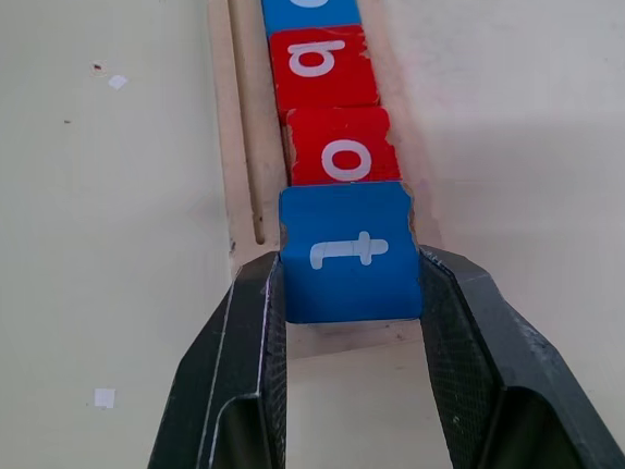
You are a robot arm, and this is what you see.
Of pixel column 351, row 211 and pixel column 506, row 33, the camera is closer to pixel column 351, row 211.
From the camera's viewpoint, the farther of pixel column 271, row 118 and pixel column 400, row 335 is pixel column 271, row 118.
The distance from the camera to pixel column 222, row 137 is 126 mm.
